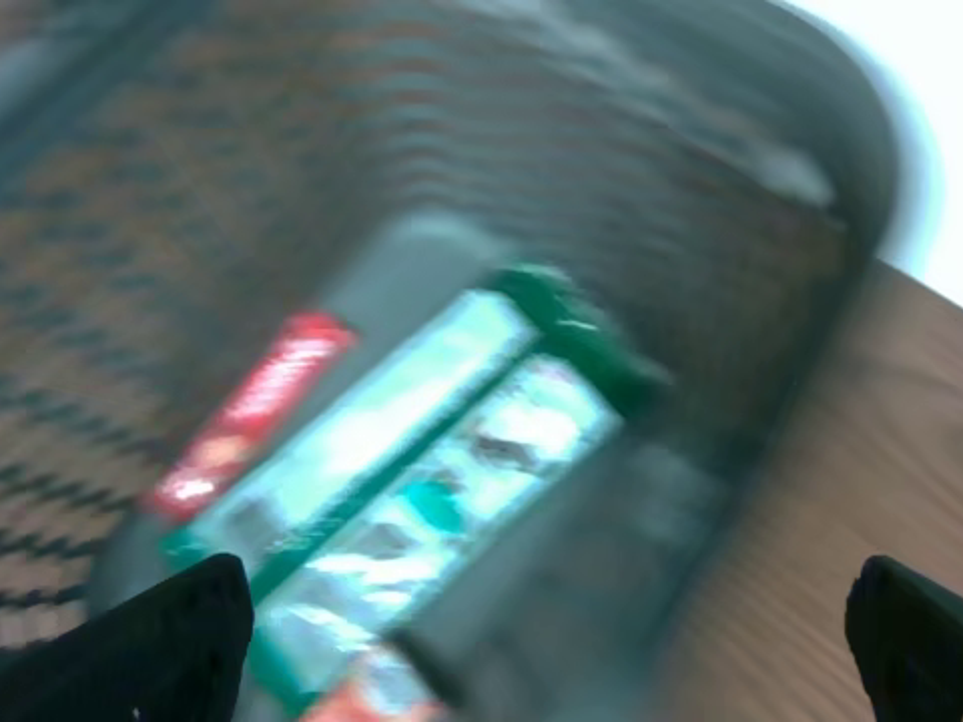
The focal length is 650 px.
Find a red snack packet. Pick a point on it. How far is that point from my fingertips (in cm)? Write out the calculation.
Where the fingertips would meet: at (538, 592), depth: about 9.5 cm
Red snack packet: at (309, 343), depth: about 44.7 cm
Ahead = object depth - fingertip depth = 44.7 - 9.5 = 35.2 cm
Right of the fingertips: about -16.0 cm
Down from the fingertips: about -4.6 cm
Total distance = sqrt(ahead^2 + right^2 + down^2) = sqrt(35.2^2 + (-16.0)^2 + (-4.6)^2) = 38.9 cm
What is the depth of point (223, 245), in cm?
35.4
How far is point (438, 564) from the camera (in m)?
0.402
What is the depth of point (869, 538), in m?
0.460
